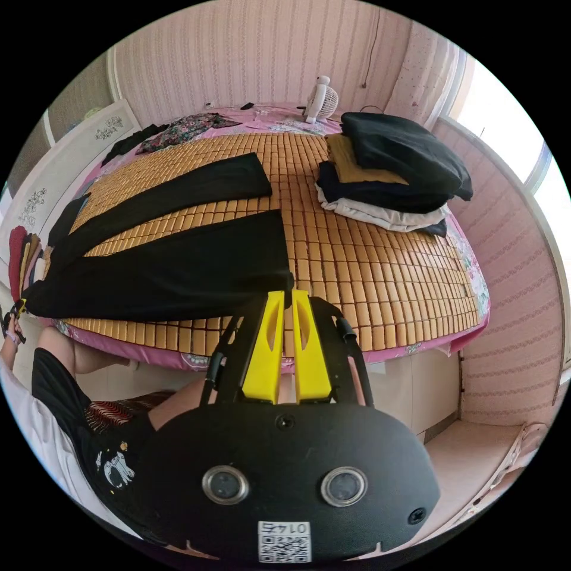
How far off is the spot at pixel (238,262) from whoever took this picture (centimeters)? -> 25.6
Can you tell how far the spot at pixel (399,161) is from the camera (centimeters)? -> 16.5
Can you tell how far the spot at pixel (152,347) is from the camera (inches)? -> 8.2
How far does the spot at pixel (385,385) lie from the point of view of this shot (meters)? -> 0.645
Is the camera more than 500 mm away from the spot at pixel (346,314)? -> No
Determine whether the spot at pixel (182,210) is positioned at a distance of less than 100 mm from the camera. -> No
